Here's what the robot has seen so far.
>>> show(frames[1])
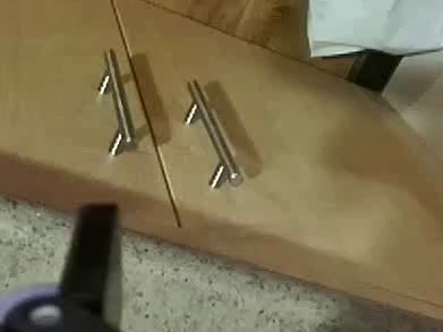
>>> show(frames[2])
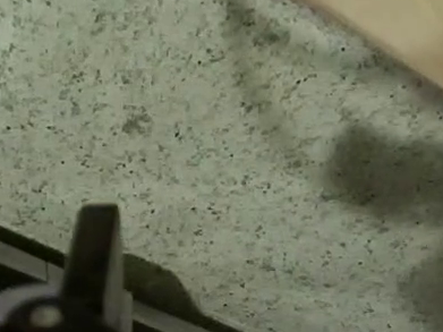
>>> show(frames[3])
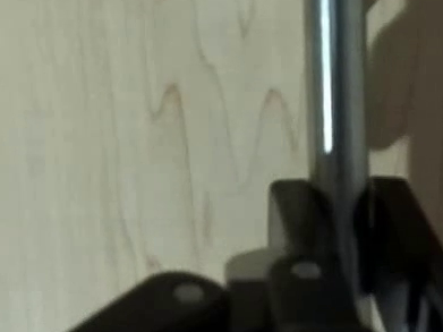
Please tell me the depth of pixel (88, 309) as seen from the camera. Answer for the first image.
It's 0.121 meters away.
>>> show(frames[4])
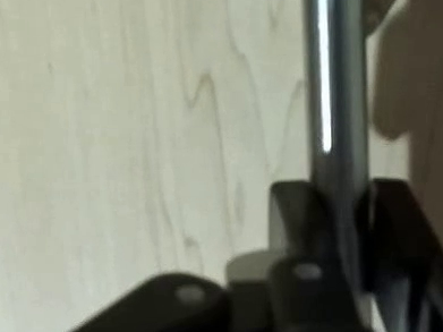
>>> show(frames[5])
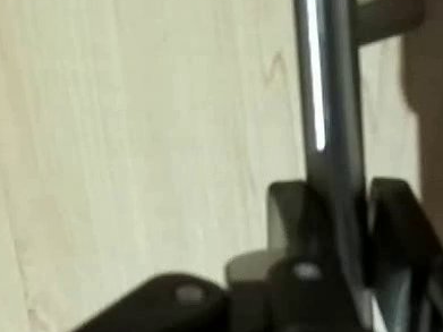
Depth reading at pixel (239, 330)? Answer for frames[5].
Close to 0.121 meters.
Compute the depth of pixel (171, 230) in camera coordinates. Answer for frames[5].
0.441 meters, roughly.
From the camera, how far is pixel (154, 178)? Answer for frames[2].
Roughly 0.303 meters from the viewpoint.
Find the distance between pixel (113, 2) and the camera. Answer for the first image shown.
It's 1.103 meters away.
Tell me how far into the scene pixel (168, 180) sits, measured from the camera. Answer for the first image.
I'd say 0.647 meters.
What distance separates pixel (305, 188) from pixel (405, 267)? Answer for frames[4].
They're about 0.027 meters apart.
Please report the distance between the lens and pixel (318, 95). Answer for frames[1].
Looks like 1.153 meters.
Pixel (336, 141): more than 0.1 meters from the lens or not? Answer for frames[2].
yes
